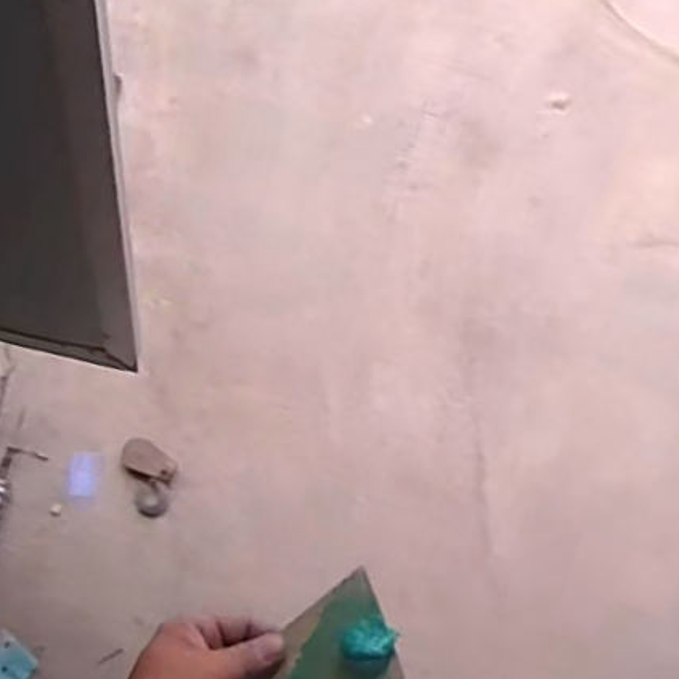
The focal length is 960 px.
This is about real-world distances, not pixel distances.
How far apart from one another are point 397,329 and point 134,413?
0.56m

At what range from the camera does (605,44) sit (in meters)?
2.30

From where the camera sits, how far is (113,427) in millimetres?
1751

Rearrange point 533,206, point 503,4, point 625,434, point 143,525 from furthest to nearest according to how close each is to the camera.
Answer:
1. point 503,4
2. point 533,206
3. point 625,434
4. point 143,525

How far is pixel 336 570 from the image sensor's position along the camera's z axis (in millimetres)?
1668

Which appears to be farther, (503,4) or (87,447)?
(503,4)

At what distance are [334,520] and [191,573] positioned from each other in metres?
0.27

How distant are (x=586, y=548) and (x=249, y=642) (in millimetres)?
1315

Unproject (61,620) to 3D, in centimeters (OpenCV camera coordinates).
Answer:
(-46.8, 47.3, 156.9)

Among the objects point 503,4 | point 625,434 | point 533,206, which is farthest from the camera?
point 503,4

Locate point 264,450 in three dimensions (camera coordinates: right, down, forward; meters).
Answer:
(-0.140, 0.206, 1.773)

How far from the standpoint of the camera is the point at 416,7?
7.586 ft

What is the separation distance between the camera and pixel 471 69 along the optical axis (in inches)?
88.66

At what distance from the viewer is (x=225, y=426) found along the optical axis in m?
1.80

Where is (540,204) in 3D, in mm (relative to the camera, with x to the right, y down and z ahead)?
(423, -280, 2096)

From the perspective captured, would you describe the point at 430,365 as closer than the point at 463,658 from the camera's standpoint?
No

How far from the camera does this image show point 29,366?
69.39 inches

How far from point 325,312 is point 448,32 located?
0.76 meters

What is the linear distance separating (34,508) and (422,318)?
850 mm

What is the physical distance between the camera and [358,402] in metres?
1.85

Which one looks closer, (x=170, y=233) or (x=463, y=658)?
(x=463, y=658)

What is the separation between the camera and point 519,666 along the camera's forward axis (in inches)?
68.02

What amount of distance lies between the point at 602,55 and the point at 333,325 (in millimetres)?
909
